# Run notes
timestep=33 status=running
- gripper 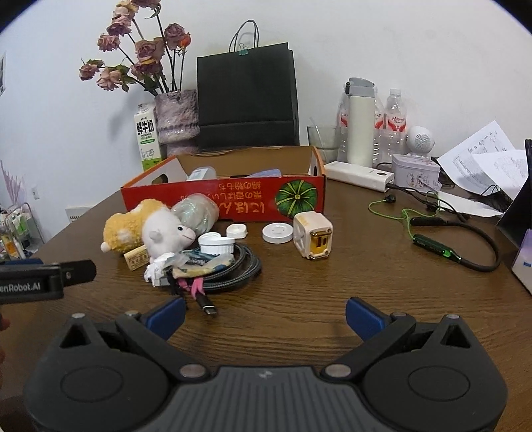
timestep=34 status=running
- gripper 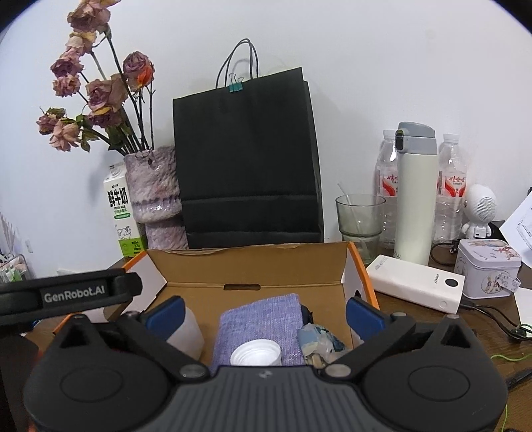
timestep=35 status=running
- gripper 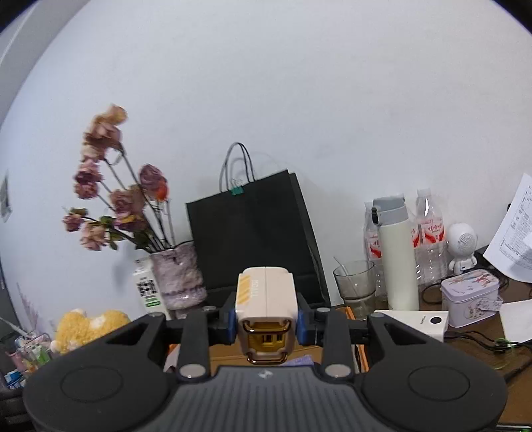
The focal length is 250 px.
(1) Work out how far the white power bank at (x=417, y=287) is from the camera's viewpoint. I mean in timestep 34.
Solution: Its depth is about 27.6cm.
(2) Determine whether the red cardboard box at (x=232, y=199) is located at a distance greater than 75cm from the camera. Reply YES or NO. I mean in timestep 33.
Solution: NO
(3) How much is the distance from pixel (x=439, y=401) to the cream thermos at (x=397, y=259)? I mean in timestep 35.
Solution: approx 40.1cm
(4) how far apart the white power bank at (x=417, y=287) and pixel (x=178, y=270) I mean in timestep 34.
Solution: Roughly 36.3cm in a straight line.
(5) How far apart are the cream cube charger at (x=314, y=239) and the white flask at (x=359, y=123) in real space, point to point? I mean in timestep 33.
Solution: Approximately 37.2cm.
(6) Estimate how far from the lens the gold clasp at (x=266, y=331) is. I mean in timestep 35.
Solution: Somewhere near 10.8cm.
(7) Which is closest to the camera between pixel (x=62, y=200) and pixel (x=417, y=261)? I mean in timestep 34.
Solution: Pixel (x=417, y=261) sits closer.
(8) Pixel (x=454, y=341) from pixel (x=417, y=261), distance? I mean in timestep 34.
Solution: Roughly 31.9cm in a straight line.
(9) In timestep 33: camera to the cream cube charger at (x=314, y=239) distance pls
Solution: Roughly 26.9cm.
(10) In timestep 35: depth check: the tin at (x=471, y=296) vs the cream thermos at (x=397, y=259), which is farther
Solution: The cream thermos.
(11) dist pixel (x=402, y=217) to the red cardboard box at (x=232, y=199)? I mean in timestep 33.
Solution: Just about 27.0cm.
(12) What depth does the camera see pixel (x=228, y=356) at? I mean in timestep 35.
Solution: Somewhere near 45.3cm.
